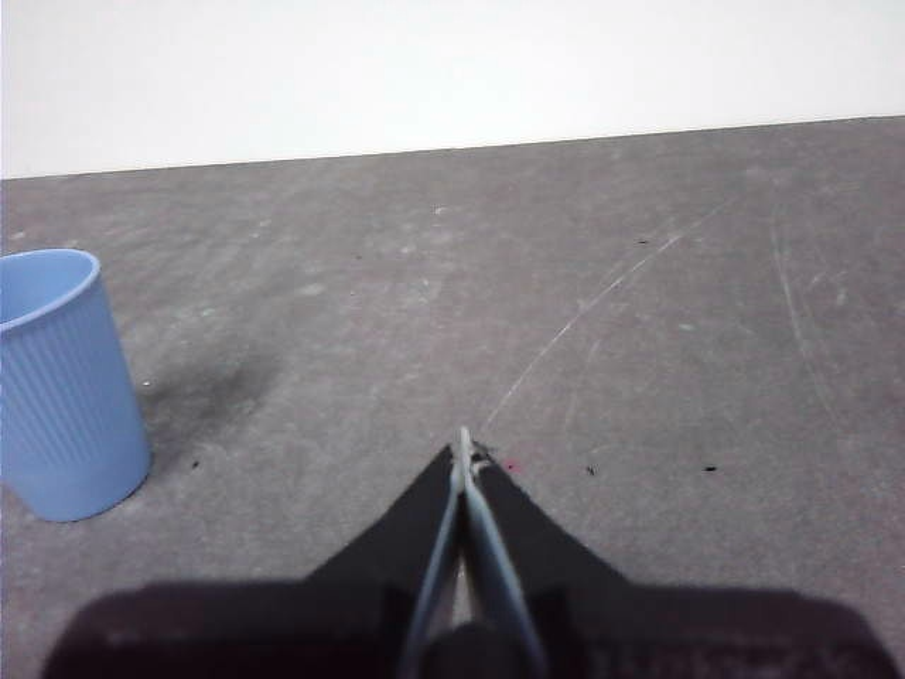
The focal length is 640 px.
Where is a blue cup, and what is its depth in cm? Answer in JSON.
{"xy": [74, 444], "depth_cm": 26.9}
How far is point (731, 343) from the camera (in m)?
0.364
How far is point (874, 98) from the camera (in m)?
0.669
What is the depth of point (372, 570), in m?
0.081
